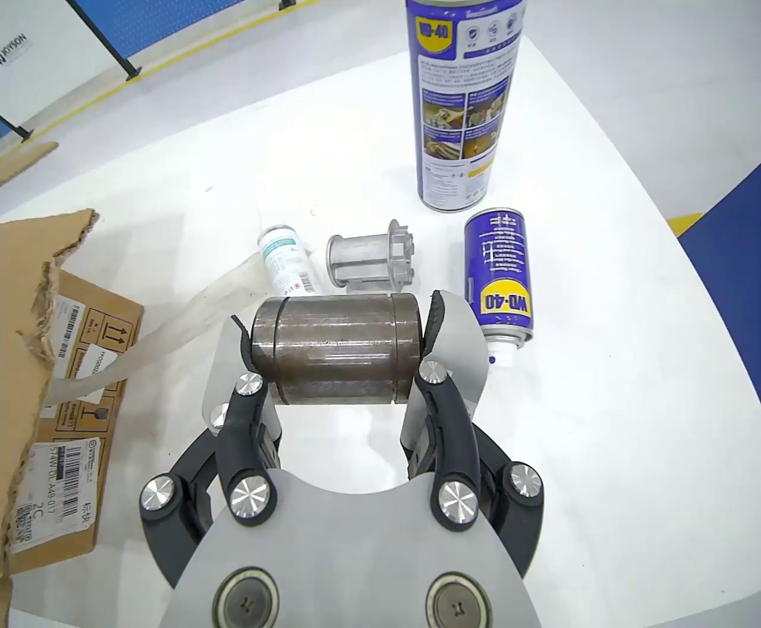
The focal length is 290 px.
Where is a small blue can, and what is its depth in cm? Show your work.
Pixel: (497, 284)
Opposite edges: (465, 288), (529, 282)
Span in the image = sqrt((529 - 465)^2 + (288 - 282)^2) = 64 px
Actual span ≈ 4.2 cm
Distance = focal length * actual span / span in the image = 290 * 4.2 / 64 = 19.0 cm
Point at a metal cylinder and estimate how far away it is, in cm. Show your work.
Pixel: (339, 347)
Opposite edges: (335, 295), (337, 403)
Span in the image = sqrt((337 - 335)^2 + (403 - 295)^2) = 108 px
Actual span ≈ 4.3 cm
Distance = focal length * actual span / span in the image = 290 * 4.3 / 108 = 11.5 cm
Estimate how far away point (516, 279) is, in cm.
18.4
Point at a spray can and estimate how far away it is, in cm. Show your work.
Pixel: (292, 273)
Opposite edges: (267, 271), (306, 256)
Span in the image = sqrt((306 - 267)^2 + (271 - 256)^2) = 42 px
Actual span ≈ 3.6 cm
Distance = focal length * actual span / span in the image = 290 * 3.6 / 42 = 24.9 cm
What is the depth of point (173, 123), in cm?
172.5
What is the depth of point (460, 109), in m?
0.172
